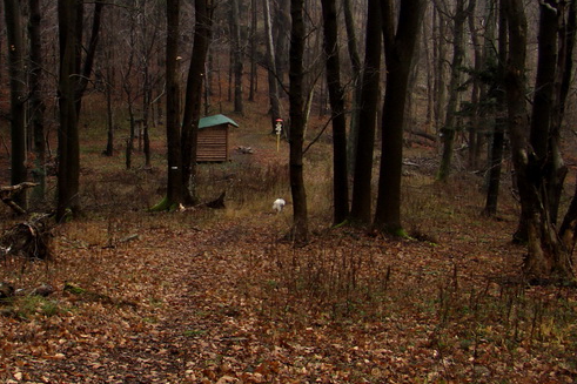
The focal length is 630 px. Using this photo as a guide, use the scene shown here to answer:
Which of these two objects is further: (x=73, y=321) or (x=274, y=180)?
(x=274, y=180)

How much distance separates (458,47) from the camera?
21.9 meters

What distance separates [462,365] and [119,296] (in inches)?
162

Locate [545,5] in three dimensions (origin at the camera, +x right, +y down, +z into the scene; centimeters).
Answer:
(343, -253, 902)

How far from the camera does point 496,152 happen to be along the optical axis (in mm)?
17690

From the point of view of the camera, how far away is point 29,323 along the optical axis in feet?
20.2

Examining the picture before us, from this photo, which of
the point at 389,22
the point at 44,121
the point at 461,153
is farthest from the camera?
the point at 461,153

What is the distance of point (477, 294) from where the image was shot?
27.0 feet

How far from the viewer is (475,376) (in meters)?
5.58

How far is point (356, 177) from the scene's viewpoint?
12659 mm

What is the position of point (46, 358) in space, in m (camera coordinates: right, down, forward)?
(-2.15, 1.49, 5.40)

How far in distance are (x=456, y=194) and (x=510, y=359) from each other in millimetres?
15860

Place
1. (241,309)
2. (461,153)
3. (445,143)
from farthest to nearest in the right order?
(461,153) → (445,143) → (241,309)

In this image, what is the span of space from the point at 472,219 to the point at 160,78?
56.0 feet

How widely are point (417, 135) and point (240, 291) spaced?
34.3m

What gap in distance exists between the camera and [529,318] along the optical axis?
281 inches

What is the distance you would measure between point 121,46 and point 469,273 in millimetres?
23816

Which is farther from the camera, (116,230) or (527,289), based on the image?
(116,230)

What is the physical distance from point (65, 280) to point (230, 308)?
2.24m

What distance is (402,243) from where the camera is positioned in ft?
38.9

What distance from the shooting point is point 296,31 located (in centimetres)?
1080

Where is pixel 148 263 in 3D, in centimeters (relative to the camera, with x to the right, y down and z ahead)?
(-227, 117, 1003)
